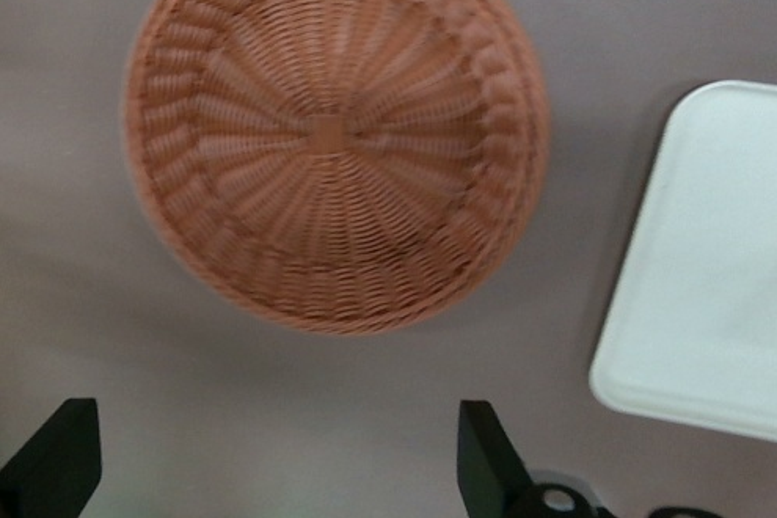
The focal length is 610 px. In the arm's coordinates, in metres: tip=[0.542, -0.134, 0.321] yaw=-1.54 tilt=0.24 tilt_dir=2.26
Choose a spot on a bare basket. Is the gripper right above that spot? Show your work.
Bare basket: at (333, 127)
Where the gripper would land: (389, 156)
Error right in the picture ≈ -0.042 m
Error up in the picture ≈ 0.021 m
Picture right, in the arm's axes = (cos(yaw), sin(yaw)) = (cos(-1.54), sin(-1.54)) = (0.031, -1.000)
Picture up, in the arm's axes = (-sin(yaw), cos(yaw)) = (1.000, 0.031)
Move = error right × picture right + error up × picture up = -0.042 × (0.031, -1.000) + 0.021 × (1.000, 0.031) = (0.020, 0.043) m
Goal = tip + move = (0.542, -0.134) + (0.020, 0.043) = (0.562, -0.091) m
Distance to move = √(0.020² + 0.043²) = 0.047 m
Lined up (within 0.02 m)? 0.047 ≥ 0.02, so no
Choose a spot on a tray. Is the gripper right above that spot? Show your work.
Tray: at (733, 253)
Where the gripper would land: (389, 156)
Error right in the picture ≈ 0.251 m
Error up in the picture ≈ -0.066 m
Picture right, in the arm's axes = (cos(yaw), sin(yaw)) = (cos(-1.54), sin(-1.54)) = (0.031, -1.000)
Picture up, in the arm's axes = (-sin(yaw), cos(yaw)) = (1.000, 0.031)
Move = error right × picture right + error up × picture up = 0.251 × (0.031, -1.000) + (-0.066) × (1.000, 0.031) = (-0.058, -0.253) m
Goal = tip + move = (0.542, -0.134) + (-0.058, -0.253) = (0.484, -0.387) m
Distance to move = √((-0.058)² + (-0.253)²) = 0.260 m
Lined up (within 0.02 m)? 0.260 ≥ 0.02, so no
